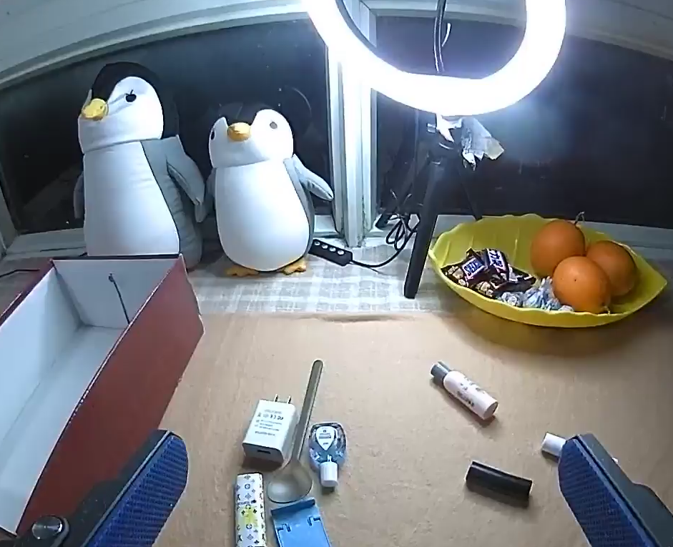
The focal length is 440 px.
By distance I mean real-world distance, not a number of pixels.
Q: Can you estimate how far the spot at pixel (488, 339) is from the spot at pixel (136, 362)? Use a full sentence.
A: The distance from the spot at pixel (136, 362) to the spot at pixel (488, 339) is 34.9 cm.
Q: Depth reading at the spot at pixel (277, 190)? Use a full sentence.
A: The spot at pixel (277, 190) sits 51.9 cm from the camera.
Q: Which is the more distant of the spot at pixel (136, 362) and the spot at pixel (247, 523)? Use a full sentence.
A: Of the spot at pixel (136, 362) and the spot at pixel (247, 523), the one sitting further away is the spot at pixel (136, 362).
